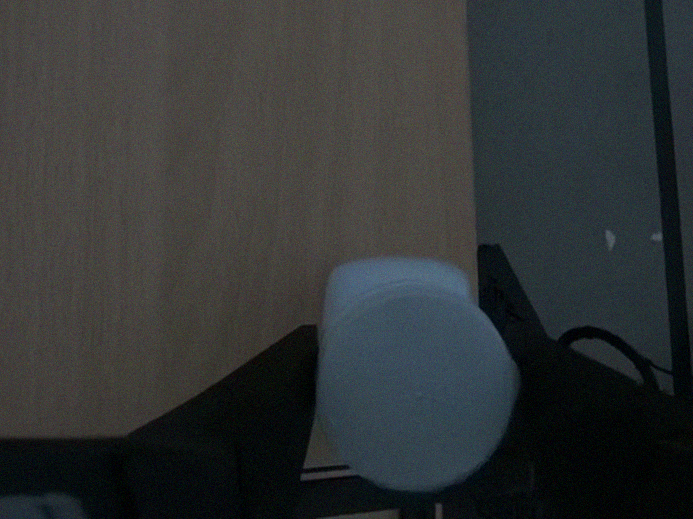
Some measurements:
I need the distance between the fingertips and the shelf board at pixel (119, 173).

The distance from the fingertips to the shelf board at pixel (119, 173) is 12.3 cm.

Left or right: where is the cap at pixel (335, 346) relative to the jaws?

Relative to the end effector, the cap at pixel (335, 346) falls on the left.

